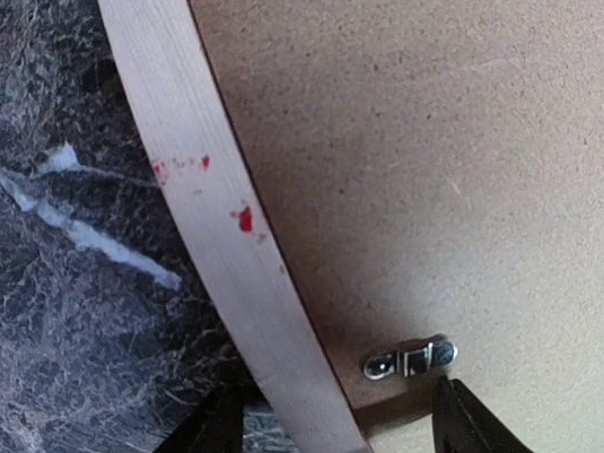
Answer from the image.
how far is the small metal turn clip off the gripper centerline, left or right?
right: 0.8 inches
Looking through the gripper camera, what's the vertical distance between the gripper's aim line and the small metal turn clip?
up: 0.4 inches
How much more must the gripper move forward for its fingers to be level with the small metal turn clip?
0.2 inches
